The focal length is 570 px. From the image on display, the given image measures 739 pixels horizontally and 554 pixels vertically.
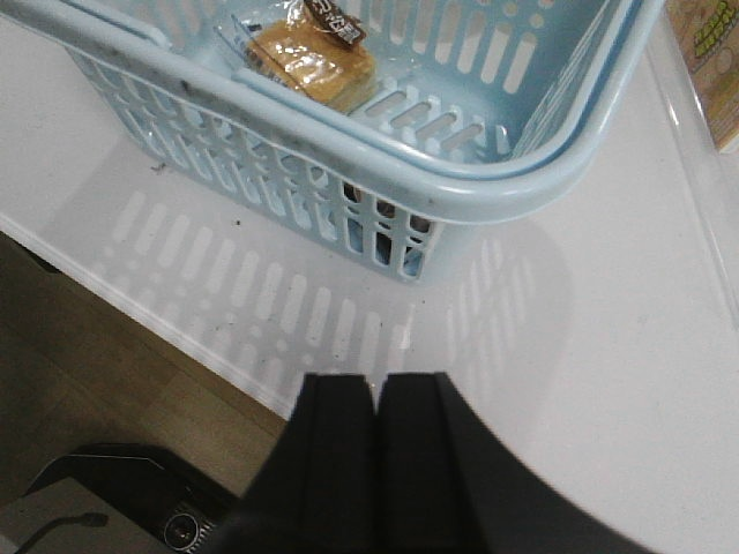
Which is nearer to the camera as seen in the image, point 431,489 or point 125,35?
point 431,489

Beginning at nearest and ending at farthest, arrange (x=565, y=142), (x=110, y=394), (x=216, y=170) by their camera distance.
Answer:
(x=565, y=142) → (x=216, y=170) → (x=110, y=394)

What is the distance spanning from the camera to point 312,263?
1.307 ft

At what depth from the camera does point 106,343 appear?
122.3 cm

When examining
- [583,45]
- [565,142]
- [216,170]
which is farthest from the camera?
[216,170]

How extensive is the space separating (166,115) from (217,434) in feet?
3.188

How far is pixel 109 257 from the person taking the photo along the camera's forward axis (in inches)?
15.52

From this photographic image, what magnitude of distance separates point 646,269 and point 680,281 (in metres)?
0.024

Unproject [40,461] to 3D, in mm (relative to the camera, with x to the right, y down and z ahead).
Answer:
(-636, 387, 1124)

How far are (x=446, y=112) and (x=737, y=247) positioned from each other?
23.4 centimetres

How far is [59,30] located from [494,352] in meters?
0.300

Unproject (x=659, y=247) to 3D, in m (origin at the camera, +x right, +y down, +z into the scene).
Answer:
(0.212, -0.012, 0.414)

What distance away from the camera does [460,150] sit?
0.432m

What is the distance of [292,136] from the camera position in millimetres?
220

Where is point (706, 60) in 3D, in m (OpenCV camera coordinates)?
(0.265, -0.158, 0.447)

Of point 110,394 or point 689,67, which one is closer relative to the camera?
point 689,67

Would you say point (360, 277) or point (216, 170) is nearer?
point (216, 170)

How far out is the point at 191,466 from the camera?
113.5cm

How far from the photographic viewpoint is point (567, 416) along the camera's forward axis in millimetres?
364

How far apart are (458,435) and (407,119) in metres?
0.380

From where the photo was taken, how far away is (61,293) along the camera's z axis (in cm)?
126.8

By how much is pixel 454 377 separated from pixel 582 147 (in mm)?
197

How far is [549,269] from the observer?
40.4 cm
